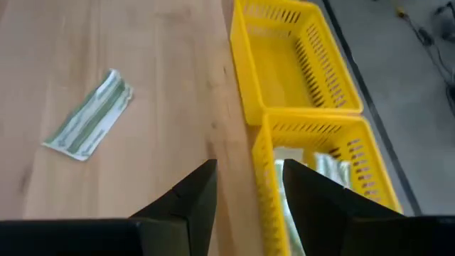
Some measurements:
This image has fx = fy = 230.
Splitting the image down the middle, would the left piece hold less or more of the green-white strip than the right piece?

more

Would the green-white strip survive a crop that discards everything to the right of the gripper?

yes

